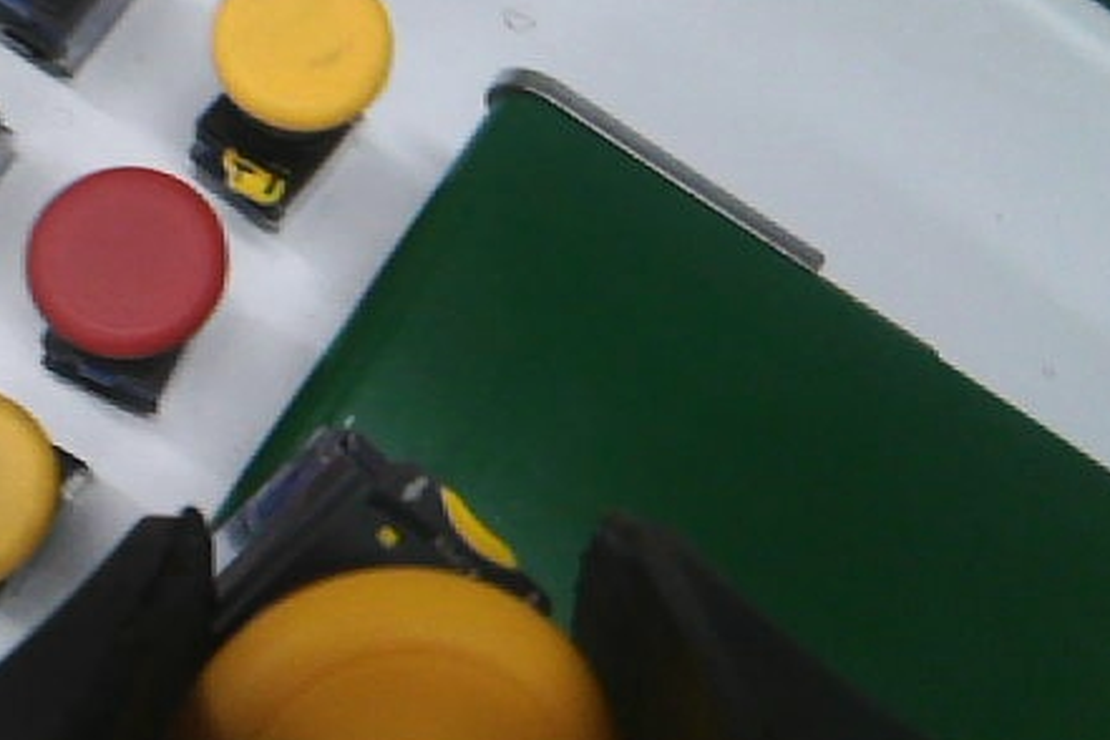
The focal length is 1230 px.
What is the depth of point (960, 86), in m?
0.367
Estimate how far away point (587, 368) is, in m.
0.254
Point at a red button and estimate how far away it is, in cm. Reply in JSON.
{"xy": [129, 242], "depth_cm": 23.6}
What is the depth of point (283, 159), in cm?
28.5
